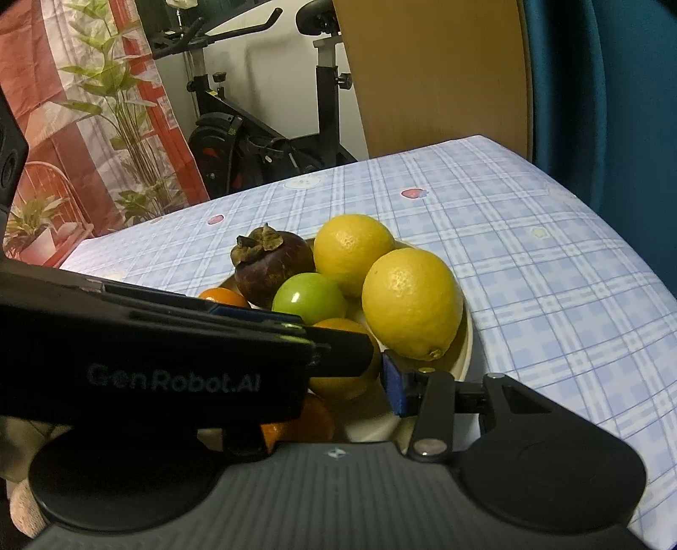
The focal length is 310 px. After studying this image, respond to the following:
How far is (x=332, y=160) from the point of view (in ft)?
3.36

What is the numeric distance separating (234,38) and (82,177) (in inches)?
34.38

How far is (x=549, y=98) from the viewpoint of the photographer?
0.33 metres

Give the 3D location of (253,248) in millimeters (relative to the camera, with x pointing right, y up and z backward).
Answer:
(-56, 24, -213)

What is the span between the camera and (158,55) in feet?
2.46

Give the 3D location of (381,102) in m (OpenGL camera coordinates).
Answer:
(0.081, 0.323, -0.500)

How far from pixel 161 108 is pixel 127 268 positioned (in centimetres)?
91.9

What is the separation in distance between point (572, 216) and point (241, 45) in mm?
1423

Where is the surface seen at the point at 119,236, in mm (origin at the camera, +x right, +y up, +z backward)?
(-417, 89, -507)

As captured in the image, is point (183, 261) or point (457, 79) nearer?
point (183, 261)

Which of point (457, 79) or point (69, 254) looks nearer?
point (457, 79)

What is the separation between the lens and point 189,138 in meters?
1.18

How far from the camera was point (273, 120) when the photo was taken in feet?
4.21

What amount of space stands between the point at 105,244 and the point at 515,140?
30.38 inches

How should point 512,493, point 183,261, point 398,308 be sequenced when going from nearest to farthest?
point 512,493, point 398,308, point 183,261

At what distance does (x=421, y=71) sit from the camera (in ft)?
1.39

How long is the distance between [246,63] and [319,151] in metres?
0.62

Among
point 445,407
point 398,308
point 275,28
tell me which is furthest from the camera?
point 275,28

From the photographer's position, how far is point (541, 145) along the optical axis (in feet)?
1.30

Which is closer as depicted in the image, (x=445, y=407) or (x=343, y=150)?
(x=445, y=407)

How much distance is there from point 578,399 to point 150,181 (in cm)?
128.2

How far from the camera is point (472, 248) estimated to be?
0.25 meters

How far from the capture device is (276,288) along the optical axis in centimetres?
21.3
